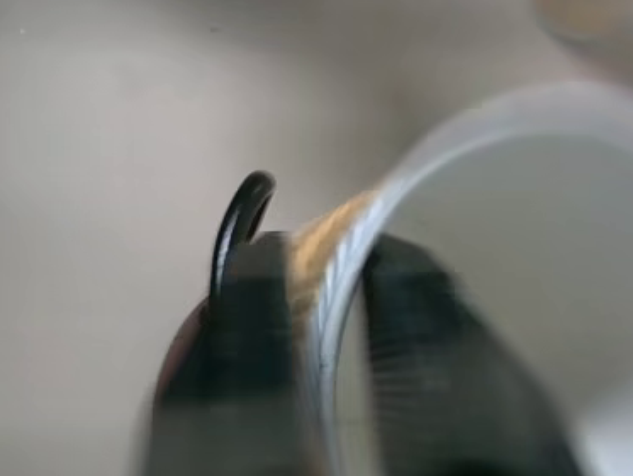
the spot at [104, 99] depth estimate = 29.7 centimeters
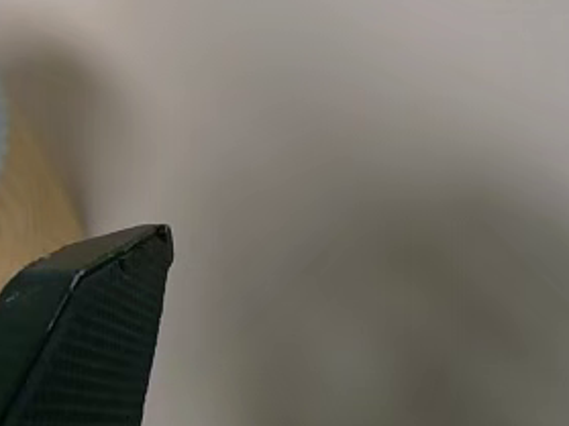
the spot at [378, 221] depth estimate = 23.1 centimeters
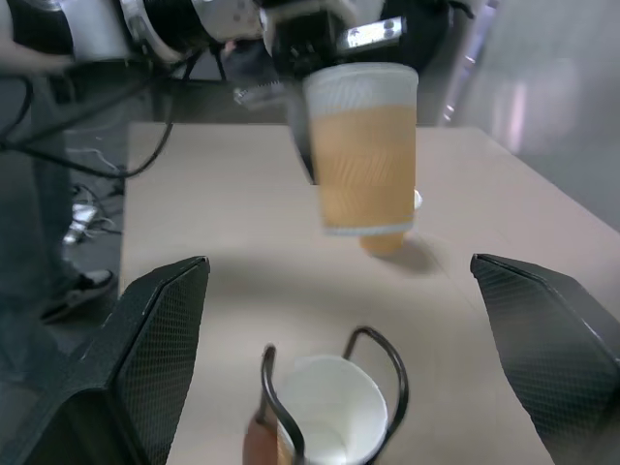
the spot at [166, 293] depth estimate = 7.5 centimeters
